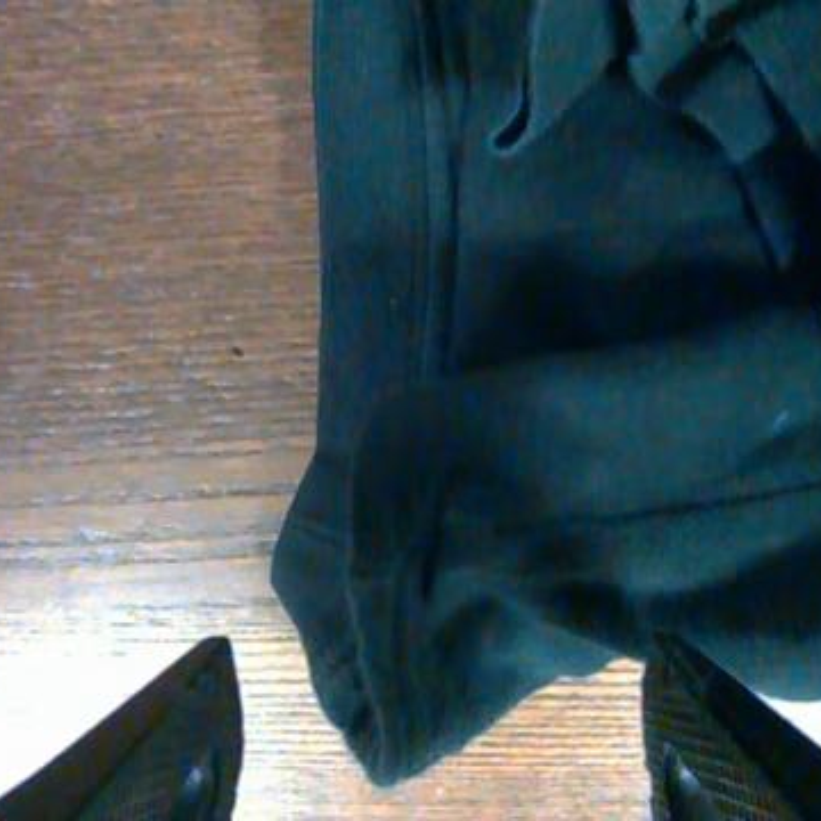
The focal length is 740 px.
Input: What's the camera depth reading for the cloth near (746,386) in mm? No need to be exact. Format: JSON
Output: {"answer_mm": 123}
Input: Is the gripper's aim off the cloth near (746,386) by no more than 20 millimetres? Format: JSON
Output: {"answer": false}
